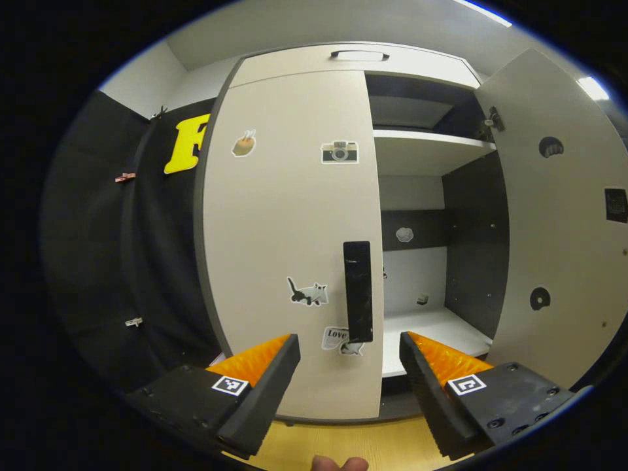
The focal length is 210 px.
I want to know how far point column 333, row 344 is from the camera. Use m.
Answer: approximately 0.275 m
From the camera, how far is point column 336, row 187? Use m.
Answer: approximately 0.263 m
is point column 394, row 244 behind point column 369, row 345 depth-wise
Yes or no?
Answer: yes
What's the depth of point column 253, row 199 in this frame? Use m.
Answer: approximately 0.276 m
